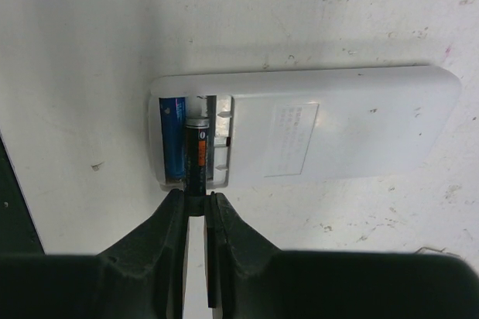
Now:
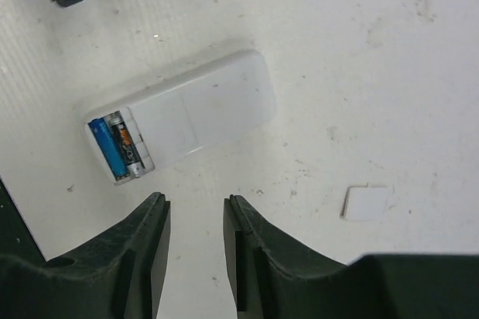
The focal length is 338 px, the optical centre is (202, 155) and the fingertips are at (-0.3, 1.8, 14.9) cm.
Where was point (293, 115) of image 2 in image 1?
[424, 160]
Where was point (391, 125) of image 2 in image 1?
out of view
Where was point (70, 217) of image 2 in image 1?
[85, 197]
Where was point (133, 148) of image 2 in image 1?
[210, 152]
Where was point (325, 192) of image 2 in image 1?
[395, 245]
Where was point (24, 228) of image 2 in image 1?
[18, 194]
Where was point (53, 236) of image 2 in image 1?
[54, 212]
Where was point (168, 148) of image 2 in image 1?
[258, 167]
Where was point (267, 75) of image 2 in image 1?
[446, 114]
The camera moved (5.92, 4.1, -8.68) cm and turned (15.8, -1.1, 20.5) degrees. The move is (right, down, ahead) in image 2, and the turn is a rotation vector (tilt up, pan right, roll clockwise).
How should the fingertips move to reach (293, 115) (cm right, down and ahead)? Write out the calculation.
Match in image 1: (424, 160)
Lens distortion: small
Corrected for the turn = (424, 160) rotated by (-15.8, 1.1, -20.5) degrees = (440, 171)
Parallax in x = 440 − 293 = 147 px
Pixels from centre = 440 − 202 = 238 px
Depth = (focal length × move right − pixels from centre × move ahead) ÷ parallax = (338 × 5.92 − 238 × (-8.68)) ÷ 147 = (2000.96 − (-2065.84)) ÷ 147 = 4066.8 ÷ 147 = 27.7 cm
Right of the camera = (x − centre x) × depth ÷ focal length = (293 − 202) × 27.7 ÷ 338 = 7.5 cm
Down from the camera = (y − centre y) × depth ÷ focal length = (115 − 155) × 27.7 ÷ 338 = -3.3 cm
From the fingertips = (right, down, depth) − fingertips = (7.5, -3.3, 27.7) − (-0.3, 1.8, 14.9) = (7.8, -5.1, 12.8) cm
If I closed now, would that point be between the fingertips? no
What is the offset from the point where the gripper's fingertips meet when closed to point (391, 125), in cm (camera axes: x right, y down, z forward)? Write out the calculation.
Match in image 1: out of view, so can't triangulate
Depth by eye ≈ 30.6 cm
Right of the camera ≈ 17.3 cm
Down from the camera ≈ -2.8 cm
From the fingertips = (right, down, depth) − fingertips = (17.3, -2.8, 30.6) − (-0.3, 1.8, 14.9) = (17.6, -4.6, 15.7) cm
If I closed now, would that point be between the fingertips? no
